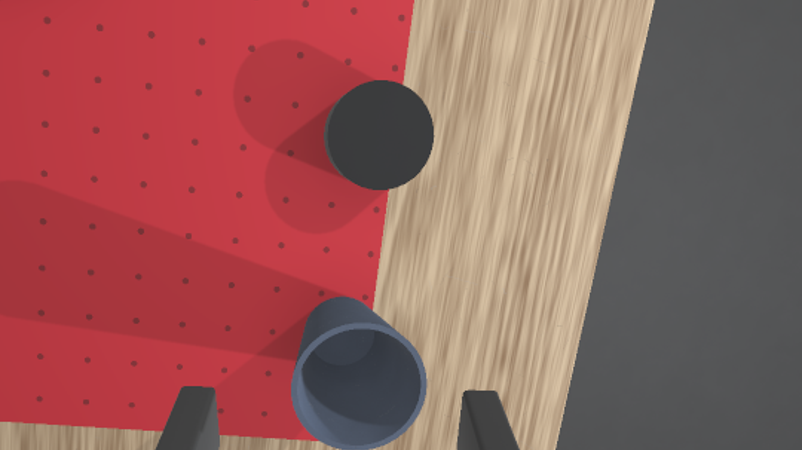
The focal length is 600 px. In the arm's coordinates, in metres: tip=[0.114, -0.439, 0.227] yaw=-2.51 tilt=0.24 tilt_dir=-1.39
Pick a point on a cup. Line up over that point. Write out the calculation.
Cup: at (355, 377)
Spot straight below the gripper: (303, 258)
Offset right in the picture ≈ 0.030 m
Offset up in the picture ≈ -0.069 m
Picture right, in the arm's axes = (cos(yaw), sin(yaw)) = (cos(-2.51), sin(-2.51)) = (-0.807, -0.590)
Picture up, in the arm's axes = (-sin(yaw), cos(yaw)) = (0.590, -0.807)
Move = offset right * picture right + offset up * picture up = 0.030 * (-0.807, -0.590) + (-0.069) * (0.590, -0.807) = (-0.065, 0.038) m
Goal = tip + move = (0.114, -0.439) + (-0.065, 0.038) = (0.049, -0.401) m
Length of the move = sqrt((-0.065)^2 + 0.038^2) = 0.075 m
Lined up already (within 0.02 m)? 0.075 >= 0.02, so no
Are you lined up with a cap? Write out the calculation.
Cap: at (379, 135)
Spot straight below the gripper: (303, 258)
Offset right in the picture ≈ 0.040 m
Offset up in the picture ≈ 0.072 m
Picture right, in the arm's axes = (cos(yaw), sin(yaw)) = (cos(-2.51), sin(-2.51)) = (-0.807, -0.590)
Picture up, in the arm's axes = (-sin(yaw), cos(yaw)) = (0.590, -0.807)
Move = offset right * picture right + offset up * picture up = 0.040 * (-0.807, -0.590) + 0.072 * (0.590, -0.807) = (0.010, -0.082) m
Goal = tip + move = (0.114, -0.439) + (0.010, -0.082) = (0.124, -0.521) m
Length of the move = sqrt(0.010^2 + (-0.082)^2) = 0.083 m
Lined up (within 0.02 m)? 0.083 >= 0.02, so no
